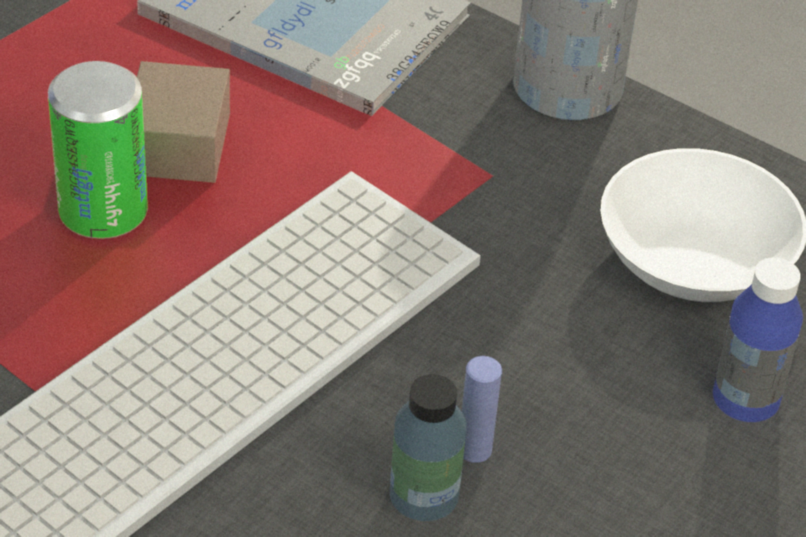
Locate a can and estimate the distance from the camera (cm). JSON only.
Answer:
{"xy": [98, 148], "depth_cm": 146.7}

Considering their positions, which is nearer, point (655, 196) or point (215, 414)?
point (215, 414)

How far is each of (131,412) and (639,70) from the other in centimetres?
173.2

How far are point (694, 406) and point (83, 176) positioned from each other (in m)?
0.465

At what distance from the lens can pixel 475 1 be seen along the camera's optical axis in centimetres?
309.6

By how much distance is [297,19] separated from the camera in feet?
5.606

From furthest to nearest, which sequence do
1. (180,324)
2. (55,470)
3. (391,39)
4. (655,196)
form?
(391,39) > (655,196) > (180,324) > (55,470)

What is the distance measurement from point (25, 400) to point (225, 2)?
458 mm

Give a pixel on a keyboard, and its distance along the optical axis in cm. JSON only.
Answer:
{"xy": [219, 363], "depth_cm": 143.0}

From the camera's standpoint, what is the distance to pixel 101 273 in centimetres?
150.9

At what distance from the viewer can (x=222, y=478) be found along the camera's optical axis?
138.1cm

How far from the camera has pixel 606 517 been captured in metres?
1.374

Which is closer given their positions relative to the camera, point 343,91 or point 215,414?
point 215,414

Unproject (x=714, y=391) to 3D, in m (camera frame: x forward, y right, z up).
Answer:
(1.450, 0.219, -0.086)

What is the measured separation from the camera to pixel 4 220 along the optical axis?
1544 millimetres

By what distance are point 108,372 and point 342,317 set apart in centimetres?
17.1

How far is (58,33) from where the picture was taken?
1.702 meters

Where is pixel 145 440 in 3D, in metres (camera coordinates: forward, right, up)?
(1.378, -0.171, -0.114)

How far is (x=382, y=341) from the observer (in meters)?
1.476
